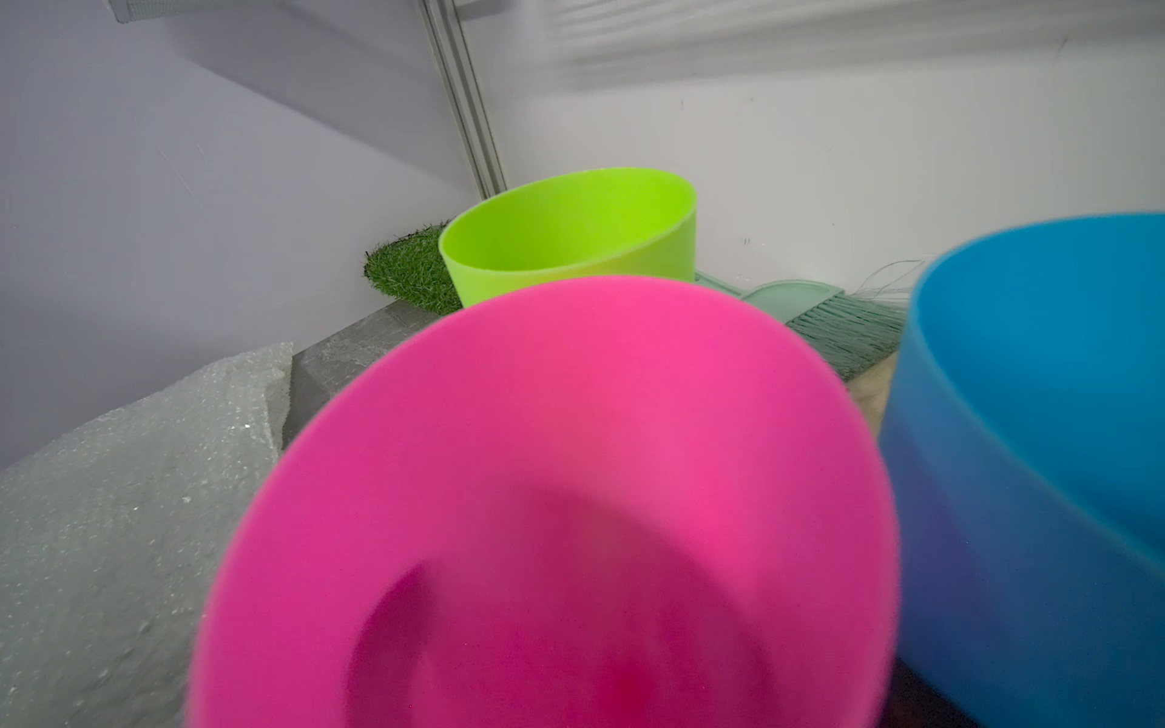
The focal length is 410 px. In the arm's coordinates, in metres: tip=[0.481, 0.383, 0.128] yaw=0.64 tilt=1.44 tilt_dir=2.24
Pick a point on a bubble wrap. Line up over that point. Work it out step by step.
Bubble wrap: at (123, 506)
Going straight down, the gripper lands at: (634, 710)
Gap right in the picture ≈ -0.367 m
Gap up in the picture ≈ 0.135 m
Picture right, in the arm's axes = (cos(yaw), sin(yaw)) = (cos(0.64), sin(0.64)) = (0.802, 0.597)
Picture up, in the arm's axes = (-sin(yaw), cos(yaw)) = (-0.597, 0.802)
Move = gap right × picture right + gap up × picture up = -0.367 × (0.802, 0.597) + 0.135 × (-0.597, 0.802) = (-0.375, -0.111) m
Goal = tip + move = (0.481, 0.383) + (-0.375, -0.111) = (0.106, 0.272) m
Length of the move = √((-0.375)² + (-0.111)²) = 0.391 m
Already lined up (within 0.02 m)? 0.391 ≥ 0.02, so no
